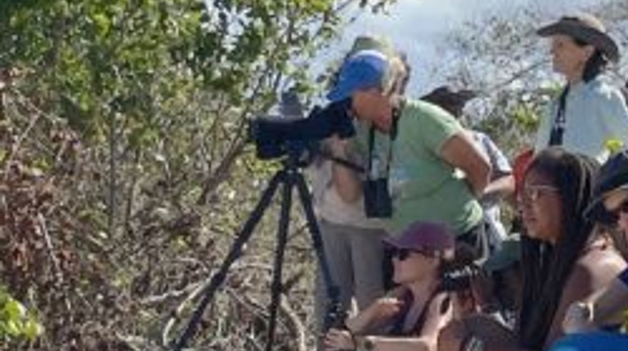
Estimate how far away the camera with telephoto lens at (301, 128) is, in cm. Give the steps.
Edge pixels: (249, 139), (352, 118)
Physical span ≈ 38.5 cm
Apparent span = √((352 - 249)² + (139 - 118)²) = 105 px
Focal length ≈ 2150 px
Depth = focal length × physical span / apparent span = 2150 × 38.5 / 105 = 788.3 cm
